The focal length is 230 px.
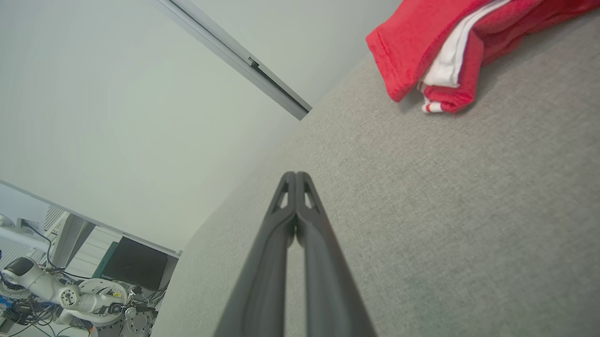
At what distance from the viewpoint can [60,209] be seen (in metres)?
0.994

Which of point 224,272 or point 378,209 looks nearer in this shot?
point 378,209

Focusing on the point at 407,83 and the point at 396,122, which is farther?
the point at 396,122

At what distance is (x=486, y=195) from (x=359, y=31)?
0.633 metres

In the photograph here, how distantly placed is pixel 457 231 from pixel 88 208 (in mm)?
1346

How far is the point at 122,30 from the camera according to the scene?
611 millimetres

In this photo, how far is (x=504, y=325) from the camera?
11.4 centimetres

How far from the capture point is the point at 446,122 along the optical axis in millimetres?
191

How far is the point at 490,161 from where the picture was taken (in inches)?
6.02

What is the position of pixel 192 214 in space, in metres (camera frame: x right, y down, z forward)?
(-0.493, 0.224, 1.056)

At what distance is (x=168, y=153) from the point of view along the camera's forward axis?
33.48 inches

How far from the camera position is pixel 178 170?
35.44 inches

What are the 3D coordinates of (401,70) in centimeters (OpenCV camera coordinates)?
(9.8, -9.2, 21.8)

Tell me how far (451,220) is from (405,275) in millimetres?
50

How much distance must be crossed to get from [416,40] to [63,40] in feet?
2.993

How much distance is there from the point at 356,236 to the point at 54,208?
55.43 inches

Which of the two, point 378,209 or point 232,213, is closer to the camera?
point 378,209

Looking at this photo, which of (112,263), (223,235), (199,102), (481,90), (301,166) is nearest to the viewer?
(481,90)

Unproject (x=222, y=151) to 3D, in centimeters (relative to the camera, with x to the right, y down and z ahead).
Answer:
(-28.8, -5.5, 85.9)

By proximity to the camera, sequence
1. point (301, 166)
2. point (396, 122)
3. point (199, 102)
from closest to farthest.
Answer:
point (396, 122) < point (301, 166) < point (199, 102)

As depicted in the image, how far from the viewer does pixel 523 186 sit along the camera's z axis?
133 millimetres

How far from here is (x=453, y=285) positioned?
138mm

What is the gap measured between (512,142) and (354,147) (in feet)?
0.469
